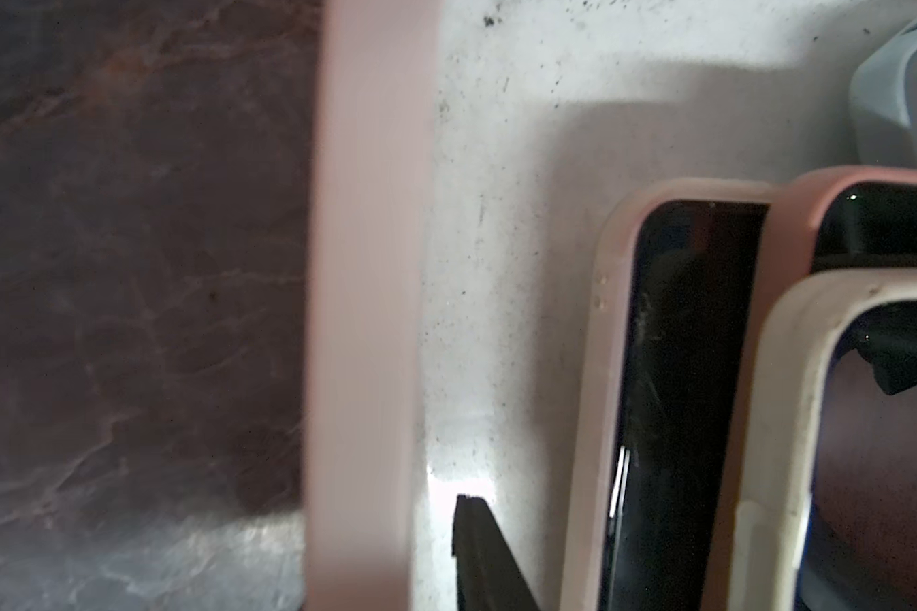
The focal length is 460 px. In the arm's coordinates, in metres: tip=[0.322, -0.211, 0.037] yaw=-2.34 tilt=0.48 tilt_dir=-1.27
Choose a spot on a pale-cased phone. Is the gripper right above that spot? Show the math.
Pale-cased phone: pixel (682, 422)
Spot straight below the gripper: (395, 462)
Offset right in the image ≈ 0.055 m
Offset up in the image ≈ 0.017 m
Image right, in the arm's axes = (cos(yaw), sin(yaw)) = (cos(-2.34), sin(-2.34)) = (-0.696, -0.718)
Image up, in the arm's axes = (-sin(yaw), cos(yaw)) = (0.718, -0.696)
Move = offset right × image right + offset up × image up = 0.055 × (-0.696, -0.718) + 0.017 × (0.718, -0.696) = (-0.026, -0.051) m
Goal = tip + move = (0.322, -0.211) + (-0.026, -0.051) = (0.296, -0.262) m
Length of the move = √((-0.026)² + (-0.051)²) = 0.057 m
Lined up (within 0.02 m)? 0.057 ≥ 0.02, so no
